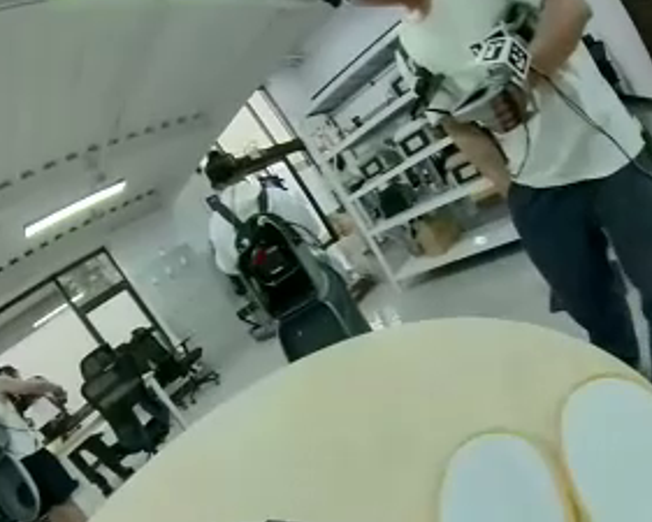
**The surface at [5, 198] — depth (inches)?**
About 95.1 in.

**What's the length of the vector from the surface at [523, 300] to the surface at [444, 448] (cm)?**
About 223.0 cm.

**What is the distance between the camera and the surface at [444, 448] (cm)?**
About 32.6 cm.

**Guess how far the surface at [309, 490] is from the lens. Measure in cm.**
About 36.0 cm.

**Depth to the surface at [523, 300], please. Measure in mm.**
About 2226 mm.

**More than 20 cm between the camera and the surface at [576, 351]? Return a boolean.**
True

